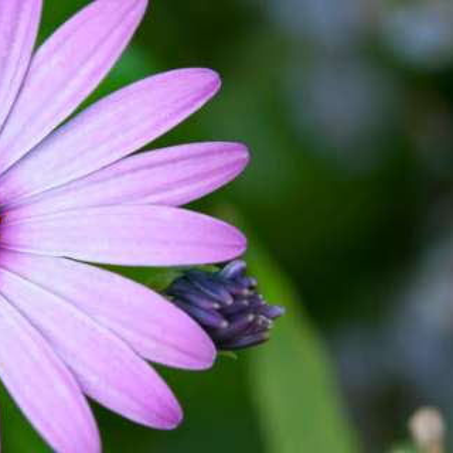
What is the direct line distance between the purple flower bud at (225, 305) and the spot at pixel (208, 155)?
roughly 0.015 metres
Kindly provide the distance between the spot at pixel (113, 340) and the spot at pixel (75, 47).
roughly 0.028 metres
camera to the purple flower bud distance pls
roughly 0.134 metres
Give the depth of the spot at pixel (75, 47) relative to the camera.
roughly 0.132 metres
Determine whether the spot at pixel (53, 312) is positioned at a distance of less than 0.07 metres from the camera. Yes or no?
no
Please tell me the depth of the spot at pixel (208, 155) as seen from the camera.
roughly 0.132 metres
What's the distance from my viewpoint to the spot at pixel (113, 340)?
roughly 0.130 metres
